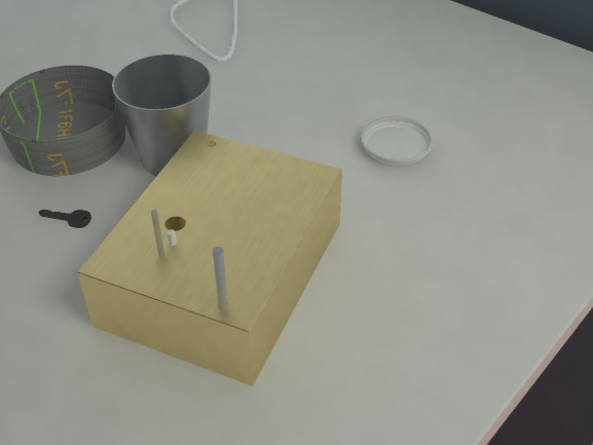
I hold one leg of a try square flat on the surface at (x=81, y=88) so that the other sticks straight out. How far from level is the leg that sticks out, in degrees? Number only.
7
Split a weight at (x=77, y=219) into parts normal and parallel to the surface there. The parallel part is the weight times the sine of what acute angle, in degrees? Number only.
0
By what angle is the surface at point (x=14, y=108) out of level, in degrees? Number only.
84
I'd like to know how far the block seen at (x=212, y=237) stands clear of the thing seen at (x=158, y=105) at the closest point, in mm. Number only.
9
